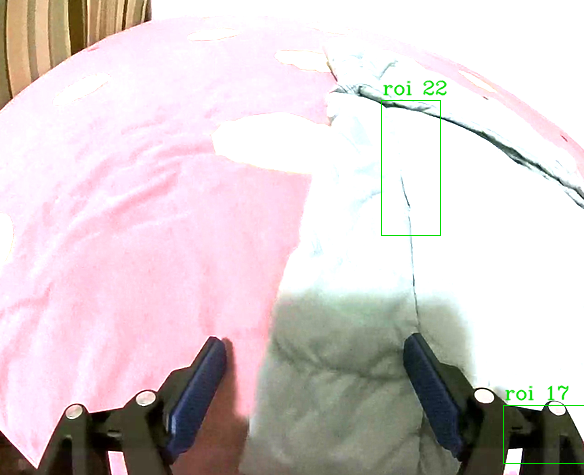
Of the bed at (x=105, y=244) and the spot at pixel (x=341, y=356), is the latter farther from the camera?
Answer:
No.
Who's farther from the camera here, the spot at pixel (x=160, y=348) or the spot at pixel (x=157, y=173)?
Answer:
spot at pixel (x=157, y=173)
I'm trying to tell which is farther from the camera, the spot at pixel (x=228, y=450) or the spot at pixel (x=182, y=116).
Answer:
spot at pixel (x=182, y=116)
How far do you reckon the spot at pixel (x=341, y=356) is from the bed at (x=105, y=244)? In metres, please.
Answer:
0.150
